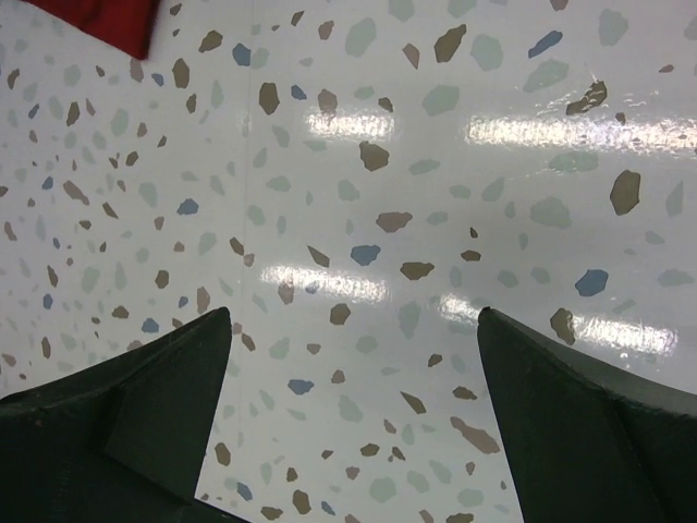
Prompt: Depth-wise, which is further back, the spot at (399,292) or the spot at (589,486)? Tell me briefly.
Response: The spot at (399,292), I'd say.

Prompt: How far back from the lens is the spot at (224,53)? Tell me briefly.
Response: Roughly 0.268 m.

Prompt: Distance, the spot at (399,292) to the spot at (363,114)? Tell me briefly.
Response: Roughly 0.103 m in a straight line.

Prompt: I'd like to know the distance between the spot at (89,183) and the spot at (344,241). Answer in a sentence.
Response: The distance is about 0.220 m.

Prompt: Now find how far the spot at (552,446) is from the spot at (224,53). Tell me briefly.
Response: Best guess: 0.278 m.

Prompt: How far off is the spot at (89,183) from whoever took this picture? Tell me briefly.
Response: About 0.331 m from the camera.

